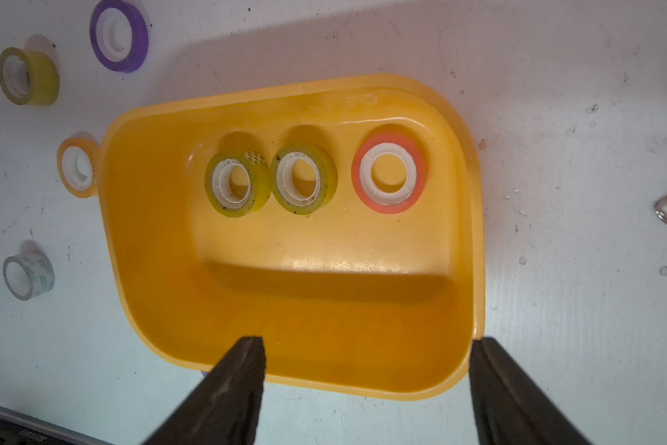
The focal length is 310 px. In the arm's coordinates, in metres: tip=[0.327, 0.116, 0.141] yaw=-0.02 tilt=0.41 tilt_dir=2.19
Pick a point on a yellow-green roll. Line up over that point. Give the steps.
Yellow-green roll: at (257, 191)
Spot straight below the gripper: (424, 231)
Gap right in the image ≈ -0.122 m
Gap up in the image ≈ 0.024 m
Image right, in the arm's axes = (cos(yaw), sin(yaw)) = (cos(-0.02), sin(-0.02)) = (1.000, -0.020)
Image up, in the arm's axes = (-sin(yaw), cos(yaw)) = (0.020, 1.000)
Move = gap right × image right + gap up × image up = -0.122 × (1.000, -0.020) + 0.024 × (0.020, 1.000) = (-0.122, 0.026) m
Target = tip + move = (0.327, 0.116) + (-0.122, 0.026) = (0.205, 0.142) m
Distance to move = √((-0.122)² + 0.026²) = 0.125 m
Lined up already (within 0.02 m)? 0.125 ≥ 0.02, so no
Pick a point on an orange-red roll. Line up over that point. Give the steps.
Orange-red roll: at (389, 207)
Spot straight below the gripper: (424, 231)
Gap right in the image ≈ -0.024 m
Gap up in the image ≈ 0.017 m
Image right, in the arm's axes = (cos(yaw), sin(yaw)) = (cos(-0.02), sin(-0.02)) = (1.000, -0.020)
Image up, in the arm's axes = (-sin(yaw), cos(yaw)) = (0.020, 1.000)
Move = gap right × image right + gap up × image up = -0.024 × (1.000, -0.020) + 0.017 × (0.020, 1.000) = (-0.024, 0.017) m
Target = tip + move = (0.327, 0.116) + (-0.024, 0.017) = (0.303, 0.133) m
Distance to move = √((-0.024)² + 0.017²) = 0.029 m
Lined up already (within 0.02 m)? 0.029 ≥ 0.02, so no
